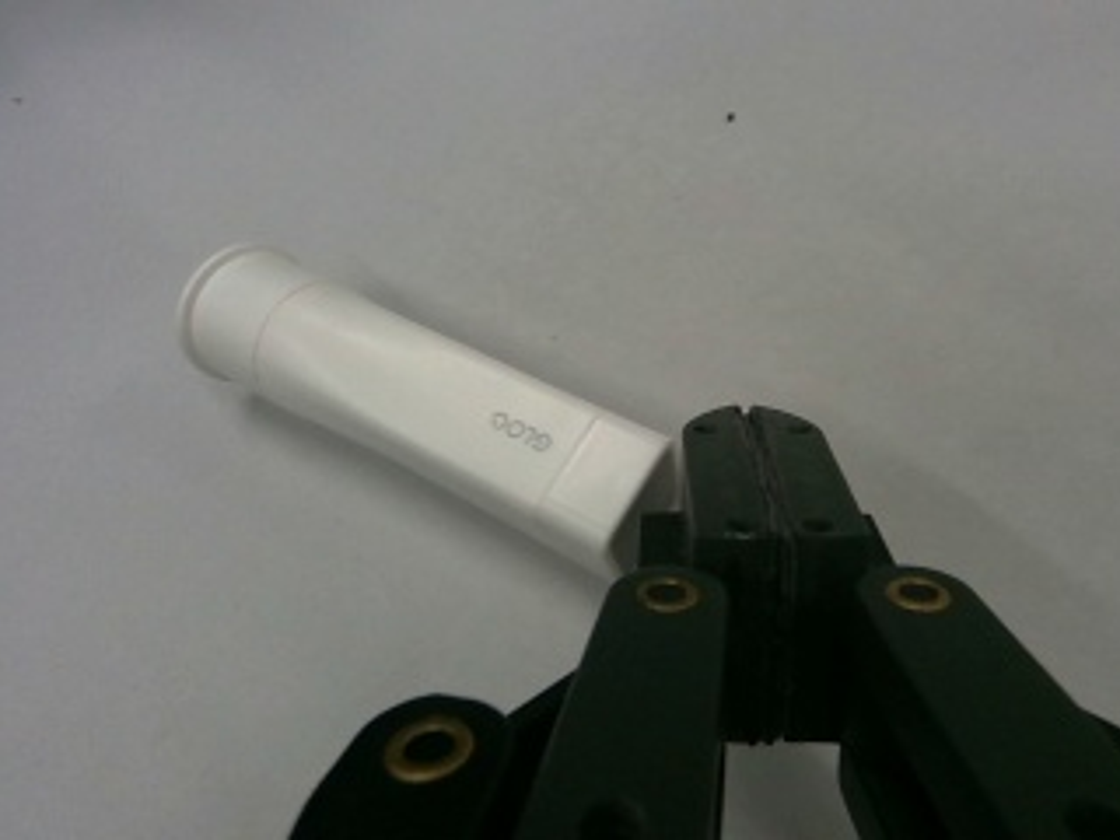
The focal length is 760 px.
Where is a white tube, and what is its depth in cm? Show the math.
Location: (561, 467)
Edges: (398, 460), (454, 343)
Span in the image = √((454 - 398)² + (460 - 343)²) = 130 px
Real span ≈ 2.0 cm
Distance = focal length × real span / span in the image = 760 × 2.0 / 130 = 11.7 cm
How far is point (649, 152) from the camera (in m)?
0.168
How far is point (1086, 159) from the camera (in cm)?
15.1
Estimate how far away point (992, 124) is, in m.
0.159
